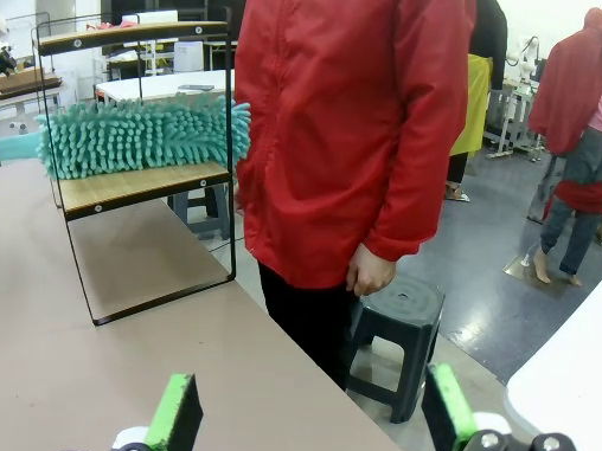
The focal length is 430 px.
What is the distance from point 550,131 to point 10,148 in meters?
2.269

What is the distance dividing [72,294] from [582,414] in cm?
68.4

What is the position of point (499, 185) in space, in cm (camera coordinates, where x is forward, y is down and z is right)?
(351.6, -38.1, 176.1)

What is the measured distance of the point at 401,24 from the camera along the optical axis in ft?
1.766

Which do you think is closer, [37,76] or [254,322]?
[254,322]

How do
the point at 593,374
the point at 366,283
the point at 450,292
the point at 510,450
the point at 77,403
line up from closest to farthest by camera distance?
1. the point at 510,450
2. the point at 77,403
3. the point at 593,374
4. the point at 366,283
5. the point at 450,292

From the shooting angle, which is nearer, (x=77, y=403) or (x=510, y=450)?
(x=510, y=450)

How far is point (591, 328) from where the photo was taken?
53.5 centimetres

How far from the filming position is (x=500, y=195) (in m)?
3.308

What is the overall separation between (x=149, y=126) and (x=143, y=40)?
0.145 meters

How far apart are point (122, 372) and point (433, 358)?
1.478 metres

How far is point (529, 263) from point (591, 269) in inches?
20.42

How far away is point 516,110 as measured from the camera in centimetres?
449.5

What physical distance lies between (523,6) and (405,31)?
593.3 centimetres

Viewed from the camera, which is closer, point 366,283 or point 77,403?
point 77,403

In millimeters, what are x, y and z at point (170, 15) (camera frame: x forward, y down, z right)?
(4865, -2719, -1653)

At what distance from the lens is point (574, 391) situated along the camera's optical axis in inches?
16.84

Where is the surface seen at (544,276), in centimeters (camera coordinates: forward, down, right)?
(215.3, 26.7, 139.1)

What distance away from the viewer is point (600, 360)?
474mm

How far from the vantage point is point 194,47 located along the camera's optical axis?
4.730 m

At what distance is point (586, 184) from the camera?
6.284 ft

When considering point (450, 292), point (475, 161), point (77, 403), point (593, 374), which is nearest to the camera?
point (77, 403)

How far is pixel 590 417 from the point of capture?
0.388m
